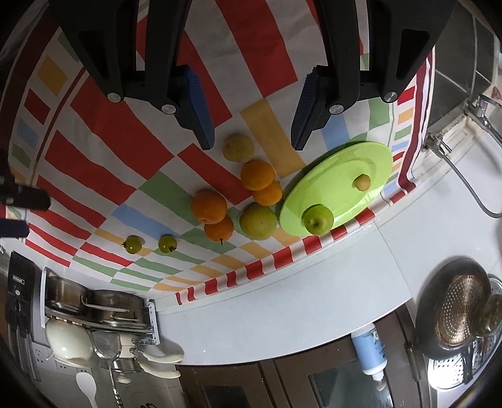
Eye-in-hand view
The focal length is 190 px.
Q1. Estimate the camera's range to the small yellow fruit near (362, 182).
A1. 27.4 cm

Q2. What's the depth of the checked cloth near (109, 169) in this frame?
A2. 15.7 cm

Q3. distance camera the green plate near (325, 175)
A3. 25.8 cm

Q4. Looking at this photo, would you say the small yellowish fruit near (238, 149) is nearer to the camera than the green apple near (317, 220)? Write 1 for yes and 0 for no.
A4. 1

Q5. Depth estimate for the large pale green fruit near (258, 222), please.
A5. 24.2 cm

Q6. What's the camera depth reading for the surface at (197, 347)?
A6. 41.2 cm

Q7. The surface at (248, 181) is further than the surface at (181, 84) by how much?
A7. 13.6 cm

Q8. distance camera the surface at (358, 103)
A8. 17.6 cm

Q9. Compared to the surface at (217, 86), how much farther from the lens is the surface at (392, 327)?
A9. 14.8 cm

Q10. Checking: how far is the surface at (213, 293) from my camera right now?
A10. 45.2 cm

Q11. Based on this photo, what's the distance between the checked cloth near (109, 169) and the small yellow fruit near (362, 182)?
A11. 34.5 cm

